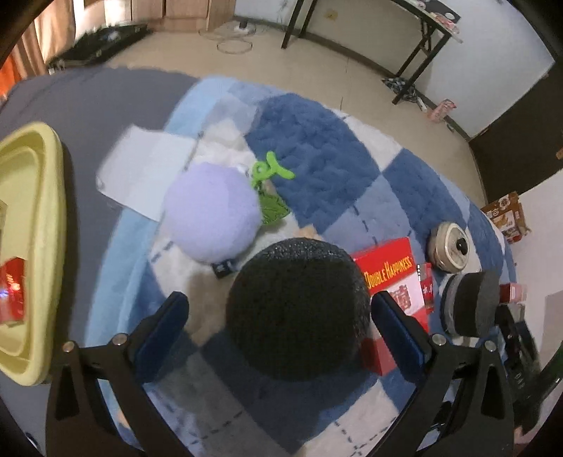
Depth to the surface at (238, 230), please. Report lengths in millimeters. The range from the camera to the surface at (238, 230) is 117 millimeters.
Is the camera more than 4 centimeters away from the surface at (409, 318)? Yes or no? Yes.
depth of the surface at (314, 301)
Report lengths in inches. The surface at (314, 301) is at a depth of 3.3 inches.
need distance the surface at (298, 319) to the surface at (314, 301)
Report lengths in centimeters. The segment joining the surface at (298, 319) and the surface at (314, 301) has a length of 1.0 centimeters.
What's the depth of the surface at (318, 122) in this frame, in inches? The depth of the surface at (318, 122) is 7.0 inches.
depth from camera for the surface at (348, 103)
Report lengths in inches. The camera is separated from the surface at (348, 103) by 38.7 inches.
